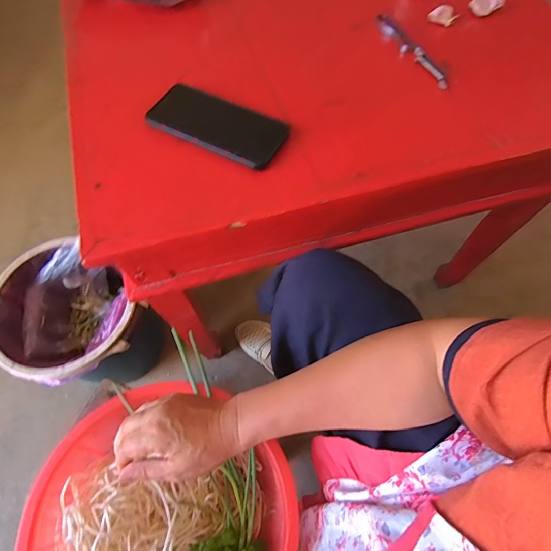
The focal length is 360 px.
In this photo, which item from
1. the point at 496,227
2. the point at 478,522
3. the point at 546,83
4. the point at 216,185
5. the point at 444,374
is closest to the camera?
the point at 478,522

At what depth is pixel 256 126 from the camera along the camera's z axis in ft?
1.39

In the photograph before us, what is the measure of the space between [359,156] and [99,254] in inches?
12.14

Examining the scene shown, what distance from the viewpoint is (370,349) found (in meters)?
0.35

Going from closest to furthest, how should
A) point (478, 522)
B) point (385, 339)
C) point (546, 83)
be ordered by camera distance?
1. point (478, 522)
2. point (385, 339)
3. point (546, 83)

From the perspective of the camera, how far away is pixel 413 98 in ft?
1.53

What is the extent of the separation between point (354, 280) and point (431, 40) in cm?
38.9

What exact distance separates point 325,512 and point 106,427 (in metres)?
0.30

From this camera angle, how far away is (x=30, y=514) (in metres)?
0.40

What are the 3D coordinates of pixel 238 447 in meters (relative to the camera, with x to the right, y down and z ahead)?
(-0.036, 0.169, 0.355)

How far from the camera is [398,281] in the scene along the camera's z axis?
3.316 ft

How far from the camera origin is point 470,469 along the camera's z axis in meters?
0.35

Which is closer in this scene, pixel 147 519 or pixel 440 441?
pixel 440 441

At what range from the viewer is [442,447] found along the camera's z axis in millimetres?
362

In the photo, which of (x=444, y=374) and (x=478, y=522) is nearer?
(x=478, y=522)

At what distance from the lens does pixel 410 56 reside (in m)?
0.50

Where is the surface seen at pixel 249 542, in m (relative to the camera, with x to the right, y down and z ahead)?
(-0.032, 0.325, 0.439)

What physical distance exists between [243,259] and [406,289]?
66.2 cm

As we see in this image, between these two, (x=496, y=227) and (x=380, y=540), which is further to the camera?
(x=496, y=227)

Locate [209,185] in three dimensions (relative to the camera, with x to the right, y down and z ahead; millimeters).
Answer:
(-72, -98, 396)

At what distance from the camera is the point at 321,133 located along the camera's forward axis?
0.44 metres

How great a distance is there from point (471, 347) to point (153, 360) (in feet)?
2.27

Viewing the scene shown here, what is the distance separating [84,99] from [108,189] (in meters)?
0.16
